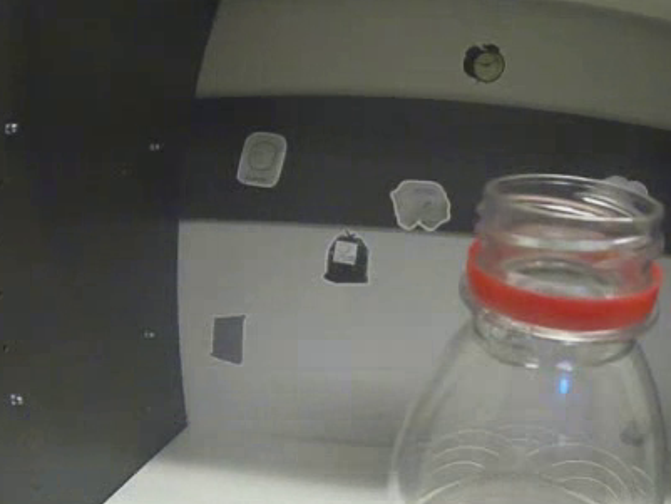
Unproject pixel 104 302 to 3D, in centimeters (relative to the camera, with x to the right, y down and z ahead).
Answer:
(-16.9, 3.2, 36.0)

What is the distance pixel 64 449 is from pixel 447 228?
0.34m

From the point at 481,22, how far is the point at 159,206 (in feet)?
1.03

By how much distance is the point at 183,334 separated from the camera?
47.3cm

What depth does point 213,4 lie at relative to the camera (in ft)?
1.48

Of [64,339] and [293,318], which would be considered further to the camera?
[293,318]

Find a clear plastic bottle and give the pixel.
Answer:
[529, 461]

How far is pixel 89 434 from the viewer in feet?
1.07

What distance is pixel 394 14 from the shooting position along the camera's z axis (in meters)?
0.42

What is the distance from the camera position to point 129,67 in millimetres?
354

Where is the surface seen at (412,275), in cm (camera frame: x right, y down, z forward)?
(6.2, 2.1, 43.1)

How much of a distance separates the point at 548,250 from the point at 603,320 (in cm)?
1.6

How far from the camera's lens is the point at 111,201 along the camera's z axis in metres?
0.36

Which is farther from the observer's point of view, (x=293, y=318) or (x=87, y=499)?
(x=293, y=318)

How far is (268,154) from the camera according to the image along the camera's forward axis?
0.45m

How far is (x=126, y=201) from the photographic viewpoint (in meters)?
0.38

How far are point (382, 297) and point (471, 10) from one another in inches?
11.39
